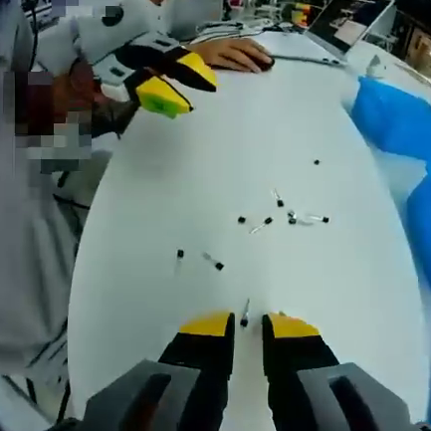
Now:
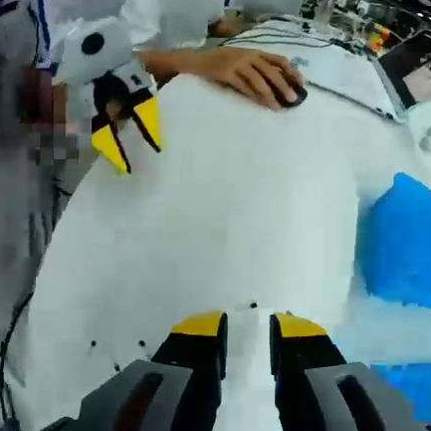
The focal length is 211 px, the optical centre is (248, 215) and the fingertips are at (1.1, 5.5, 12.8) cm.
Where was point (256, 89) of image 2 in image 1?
[238, 61]
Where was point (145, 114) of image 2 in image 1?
[192, 63]
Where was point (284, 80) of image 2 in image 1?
[256, 49]
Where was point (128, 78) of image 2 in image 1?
[153, 43]
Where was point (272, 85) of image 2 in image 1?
[249, 55]
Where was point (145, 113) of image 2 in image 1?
[192, 62]
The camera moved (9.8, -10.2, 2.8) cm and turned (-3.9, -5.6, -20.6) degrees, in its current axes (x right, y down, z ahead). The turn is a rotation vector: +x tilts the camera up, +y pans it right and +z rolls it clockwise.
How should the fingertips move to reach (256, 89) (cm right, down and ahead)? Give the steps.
Match in image 1: (238, 61)
Lens distortion: too large to triangulate
Estimated depth ≈ 24.6 cm
Right of the camera ≈ 1.1 cm
Down from the camera ≈ -16.9 cm
From the fingertips = (right, down, depth) - fingertips = (1.1, -16.9, 24.6) - (1.1, 5.5, 12.8) = (0.0, -22.4, 11.8) cm
Between the fingers? no
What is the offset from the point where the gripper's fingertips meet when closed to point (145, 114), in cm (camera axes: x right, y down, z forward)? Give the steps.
Match in image 1: (192, 63)
Lens distortion: too large to triangulate
Estimated depth ≈ 13.7 cm
Right of the camera ≈ -8.0 cm
Down from the camera ≈ -7.9 cm
From the fingertips = (right, down, depth) - fingertips = (-8.0, -7.9, 13.7) - (1.1, 5.5, 12.8) = (-9.1, -13.4, 0.9) cm
Between the fingers? no
